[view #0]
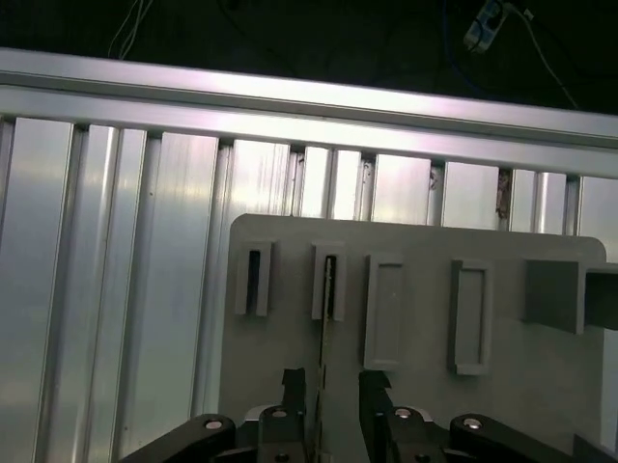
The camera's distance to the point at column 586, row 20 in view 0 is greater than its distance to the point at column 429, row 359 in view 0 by 88.6 cm.
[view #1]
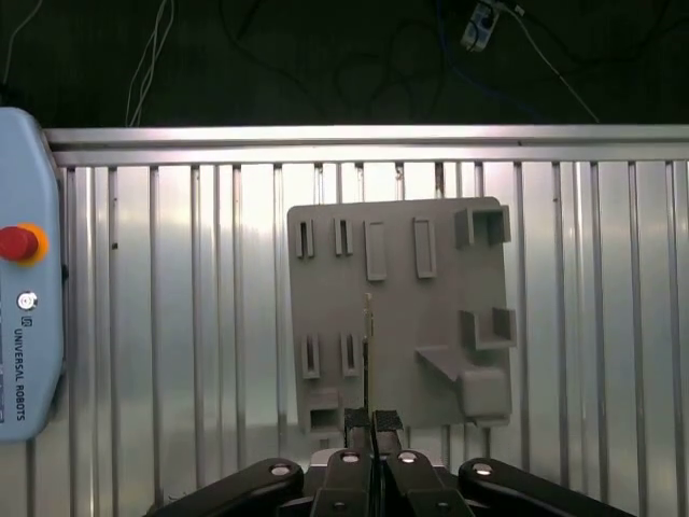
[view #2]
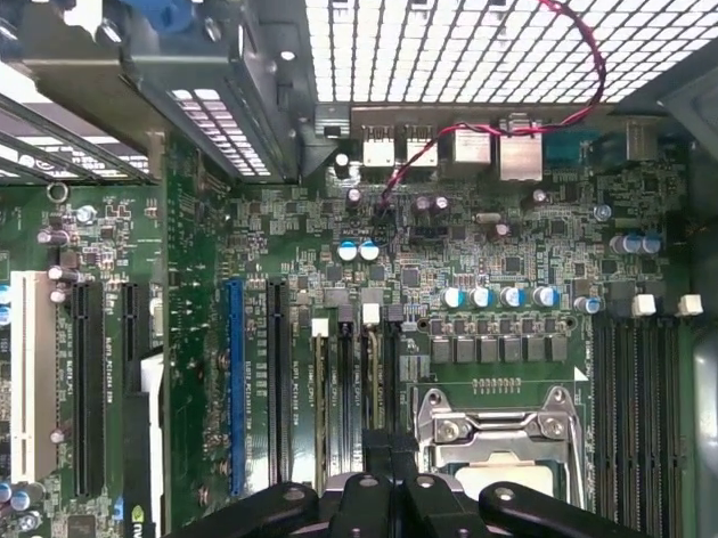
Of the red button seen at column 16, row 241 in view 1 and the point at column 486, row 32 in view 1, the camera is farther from the point at column 486, row 32 in view 1.
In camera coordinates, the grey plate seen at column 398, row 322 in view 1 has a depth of 40.9 cm.
